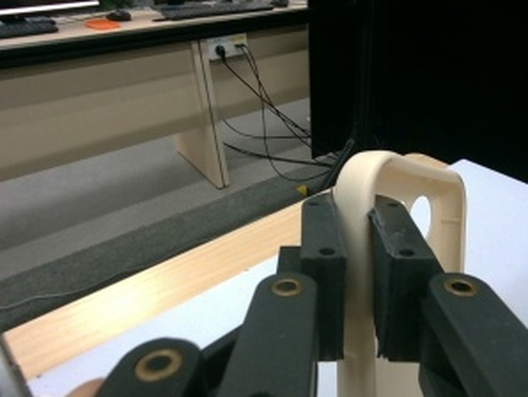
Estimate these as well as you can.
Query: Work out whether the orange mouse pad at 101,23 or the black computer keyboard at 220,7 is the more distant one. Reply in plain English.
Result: The black computer keyboard, I'd say.
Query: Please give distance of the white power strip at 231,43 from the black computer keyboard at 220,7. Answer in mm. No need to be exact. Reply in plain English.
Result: ~187 mm
